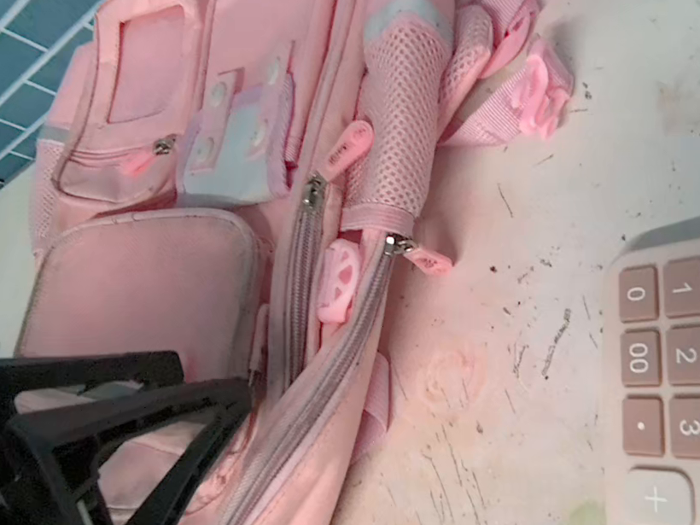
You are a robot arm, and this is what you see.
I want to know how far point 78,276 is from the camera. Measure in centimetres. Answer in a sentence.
The z-distance from the camera to point 78,276 is 35.5 centimetres.
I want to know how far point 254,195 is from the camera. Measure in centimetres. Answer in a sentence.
The z-distance from the camera to point 254,195 is 29.5 centimetres.
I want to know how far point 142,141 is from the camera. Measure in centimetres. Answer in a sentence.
The z-distance from the camera to point 142,141 is 40.5 centimetres.
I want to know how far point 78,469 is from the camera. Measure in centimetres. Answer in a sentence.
The z-distance from the camera to point 78,469 is 18.8 centimetres.
